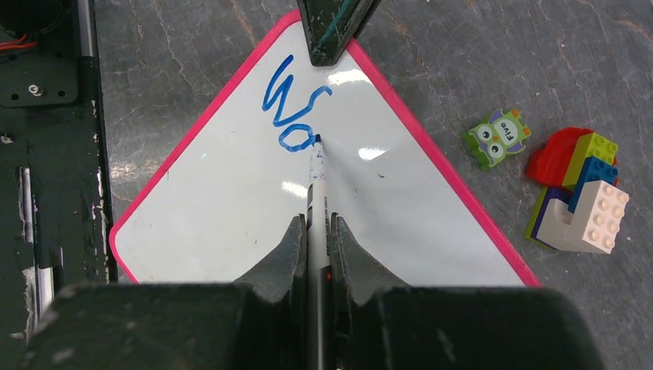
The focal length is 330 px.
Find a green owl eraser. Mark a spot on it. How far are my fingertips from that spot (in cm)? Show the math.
Where the fingertips would meet: pixel (321, 223), depth ~ 15.0 cm
Green owl eraser: pixel (495, 139), depth ~ 37.3 cm
Forward = object depth - fingertip depth = 37.3 - 15.0 = 22.3 cm
Right of the fingertips ~ 19.4 cm
Down from the fingertips ~ -7.0 cm
Straight-line distance = sqrt(forward**2 + right**2 + down**2) = sqrt(22.3**2 + 19.4**2 + (-7.0)**2) = 30.4 cm
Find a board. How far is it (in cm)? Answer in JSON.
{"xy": [202, 223], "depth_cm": 23.8}
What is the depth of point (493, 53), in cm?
40.7
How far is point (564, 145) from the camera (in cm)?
37.3
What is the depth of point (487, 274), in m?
0.170
